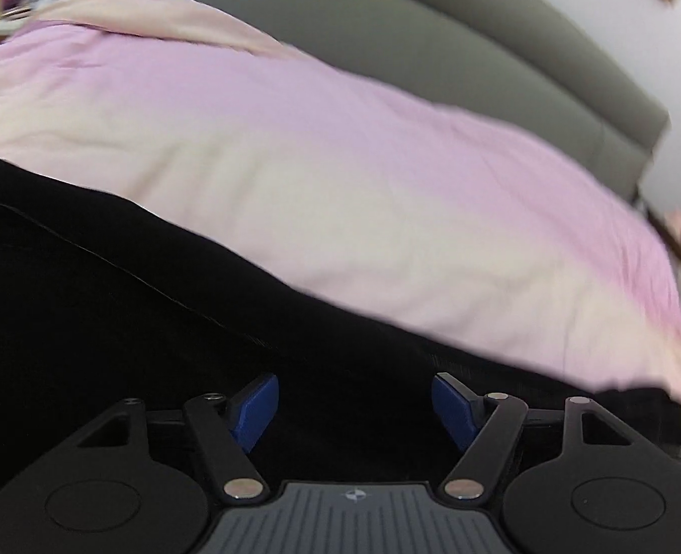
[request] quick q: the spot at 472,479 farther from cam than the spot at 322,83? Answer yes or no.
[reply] No.
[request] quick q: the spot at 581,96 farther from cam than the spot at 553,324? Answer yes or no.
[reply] Yes.
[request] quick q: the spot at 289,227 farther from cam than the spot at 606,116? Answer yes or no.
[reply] No.
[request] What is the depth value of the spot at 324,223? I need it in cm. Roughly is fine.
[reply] Approximately 36 centimetres.
